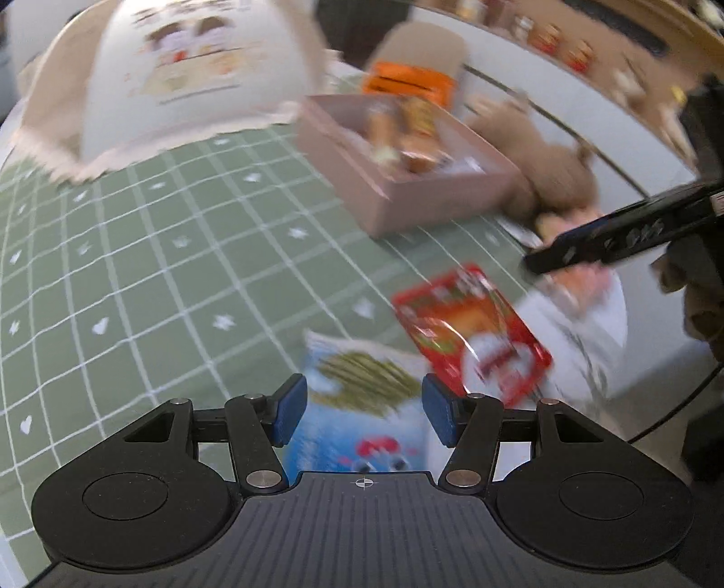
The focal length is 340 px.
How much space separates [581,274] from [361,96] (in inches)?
13.47

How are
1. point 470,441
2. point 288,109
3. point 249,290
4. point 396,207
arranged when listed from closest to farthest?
point 470,441 < point 249,290 < point 396,207 < point 288,109

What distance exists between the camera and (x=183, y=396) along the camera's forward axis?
0.639 ft

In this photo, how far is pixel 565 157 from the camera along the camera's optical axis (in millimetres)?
324

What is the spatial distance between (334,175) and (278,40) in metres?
0.275

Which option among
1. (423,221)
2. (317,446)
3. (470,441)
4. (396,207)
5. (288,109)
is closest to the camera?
(470,441)

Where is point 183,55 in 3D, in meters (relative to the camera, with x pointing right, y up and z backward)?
(-0.242, 0.326, -0.319)

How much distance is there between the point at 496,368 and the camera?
240 mm

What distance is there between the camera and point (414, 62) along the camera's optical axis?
1.111 meters

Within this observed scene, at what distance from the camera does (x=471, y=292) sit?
0.281m

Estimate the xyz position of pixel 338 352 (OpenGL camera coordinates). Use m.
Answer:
(-0.017, -0.036, -0.228)

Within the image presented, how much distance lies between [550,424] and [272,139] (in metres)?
0.432

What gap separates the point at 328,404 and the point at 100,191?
0.346 meters

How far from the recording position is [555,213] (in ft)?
1.184

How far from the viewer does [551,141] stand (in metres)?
0.964

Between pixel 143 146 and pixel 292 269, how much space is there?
0.944 feet

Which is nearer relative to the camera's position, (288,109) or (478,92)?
(288,109)

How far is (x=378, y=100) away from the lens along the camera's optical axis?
401 mm

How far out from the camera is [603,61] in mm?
803

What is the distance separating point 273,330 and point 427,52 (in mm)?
1336

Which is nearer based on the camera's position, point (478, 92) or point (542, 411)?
point (542, 411)

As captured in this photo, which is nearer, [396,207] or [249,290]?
[249,290]

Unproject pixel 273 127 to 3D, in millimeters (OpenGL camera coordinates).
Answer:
(-124, 236, -414)
